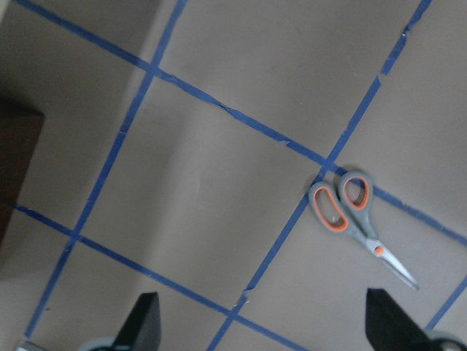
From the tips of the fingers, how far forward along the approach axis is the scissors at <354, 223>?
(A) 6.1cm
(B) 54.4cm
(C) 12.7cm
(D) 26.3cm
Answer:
(D) 26.3cm
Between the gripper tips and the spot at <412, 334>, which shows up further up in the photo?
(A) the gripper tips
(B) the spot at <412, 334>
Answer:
(A) the gripper tips
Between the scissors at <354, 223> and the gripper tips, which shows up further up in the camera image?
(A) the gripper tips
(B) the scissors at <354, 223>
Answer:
(B) the scissors at <354, 223>
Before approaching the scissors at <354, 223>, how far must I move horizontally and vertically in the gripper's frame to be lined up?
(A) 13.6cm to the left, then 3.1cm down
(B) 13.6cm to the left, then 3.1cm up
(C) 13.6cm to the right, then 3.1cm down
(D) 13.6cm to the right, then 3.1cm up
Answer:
(C) 13.6cm to the right, then 3.1cm down
